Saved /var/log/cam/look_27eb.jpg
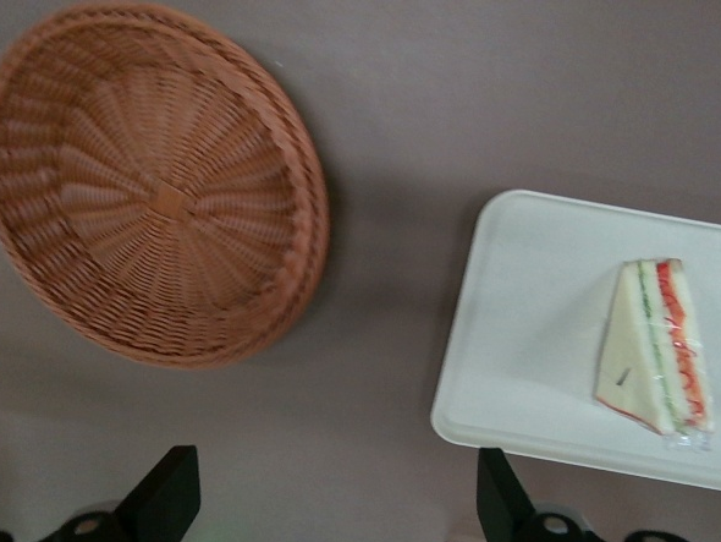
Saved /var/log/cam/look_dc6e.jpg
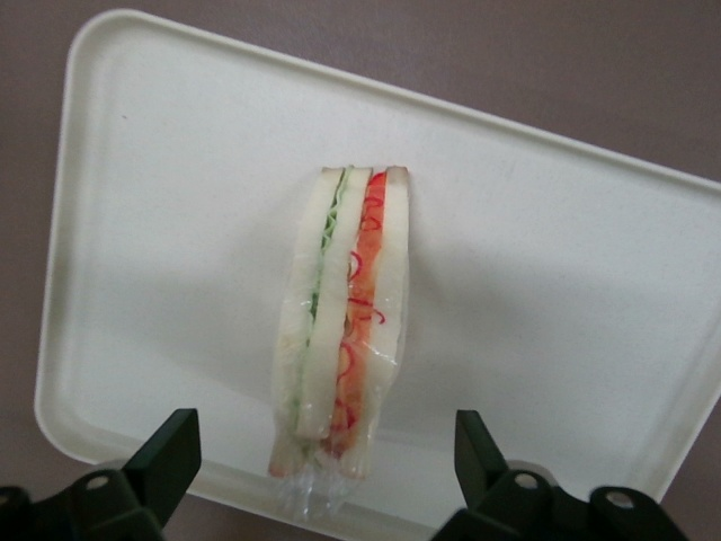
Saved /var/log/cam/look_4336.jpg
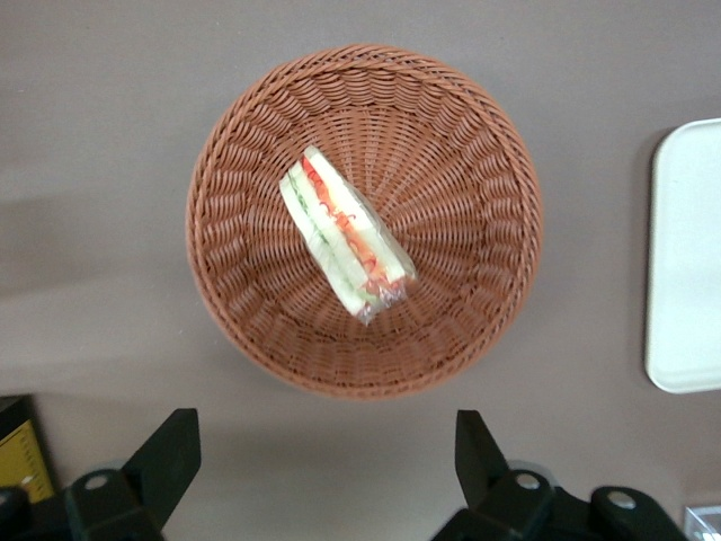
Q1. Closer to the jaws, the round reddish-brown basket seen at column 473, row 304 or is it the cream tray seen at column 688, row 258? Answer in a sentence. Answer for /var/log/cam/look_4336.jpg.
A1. It's the round reddish-brown basket.

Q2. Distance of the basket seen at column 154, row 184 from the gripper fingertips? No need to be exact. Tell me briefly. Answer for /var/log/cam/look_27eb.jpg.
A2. 351 mm in a straight line.

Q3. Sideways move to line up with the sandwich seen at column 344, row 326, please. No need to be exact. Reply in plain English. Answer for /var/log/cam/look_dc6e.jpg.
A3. 4 mm to the right to line up with the sandwich seen at column 344, row 326.

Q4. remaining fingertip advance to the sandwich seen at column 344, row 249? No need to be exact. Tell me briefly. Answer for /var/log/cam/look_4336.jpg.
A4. 153 mm in the pointing direction.

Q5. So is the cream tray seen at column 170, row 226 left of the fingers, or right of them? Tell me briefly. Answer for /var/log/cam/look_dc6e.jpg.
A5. The cream tray seen at column 170, row 226? left.

